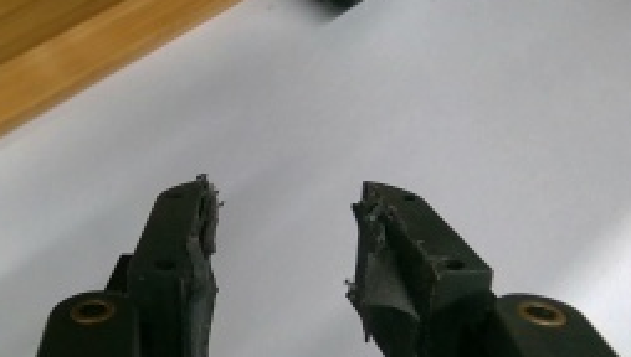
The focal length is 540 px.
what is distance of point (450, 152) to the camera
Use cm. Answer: 22.9
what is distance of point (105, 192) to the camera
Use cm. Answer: 18.5
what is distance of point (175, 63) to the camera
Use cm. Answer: 21.3
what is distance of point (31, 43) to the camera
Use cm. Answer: 19.7
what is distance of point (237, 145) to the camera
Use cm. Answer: 20.6
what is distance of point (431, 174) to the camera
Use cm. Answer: 22.3
